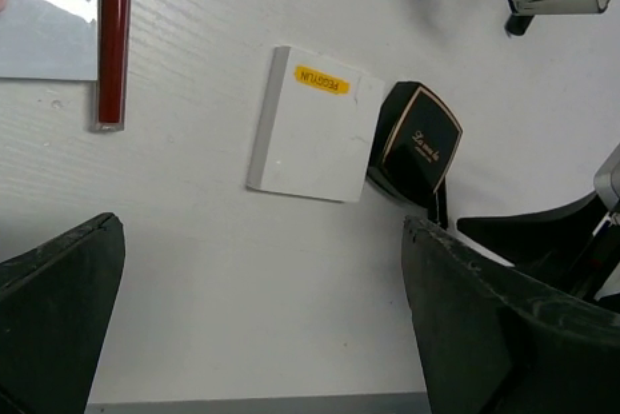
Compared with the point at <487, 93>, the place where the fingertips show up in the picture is lower.
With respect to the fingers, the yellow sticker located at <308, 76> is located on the right.
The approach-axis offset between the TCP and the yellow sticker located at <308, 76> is 13.3 centimetres.
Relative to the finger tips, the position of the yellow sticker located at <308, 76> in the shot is higher.
